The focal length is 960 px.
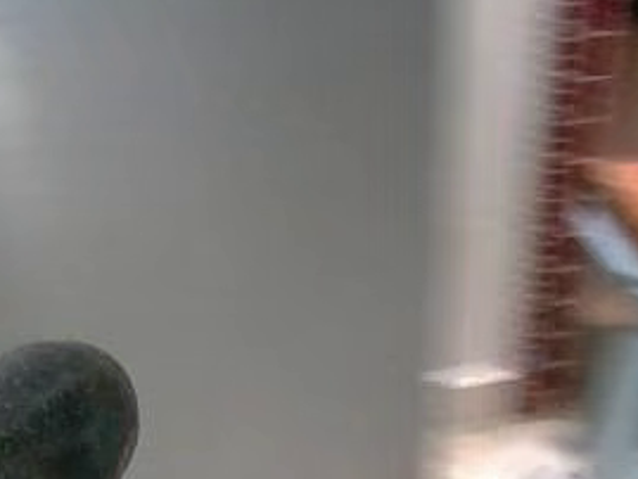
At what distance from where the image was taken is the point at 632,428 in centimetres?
112.2

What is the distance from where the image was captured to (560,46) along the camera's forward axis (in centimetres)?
105.2

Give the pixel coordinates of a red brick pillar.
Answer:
(613,46)

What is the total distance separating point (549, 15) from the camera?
104.5cm

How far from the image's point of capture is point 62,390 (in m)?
0.086

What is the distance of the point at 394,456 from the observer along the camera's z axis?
74.5 cm

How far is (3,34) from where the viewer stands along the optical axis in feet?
1.610

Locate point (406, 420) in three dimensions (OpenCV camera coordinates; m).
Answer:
(0.068, 0.143, 0.733)

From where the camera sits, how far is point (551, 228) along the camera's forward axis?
45.27 inches

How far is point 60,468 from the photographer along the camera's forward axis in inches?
3.25
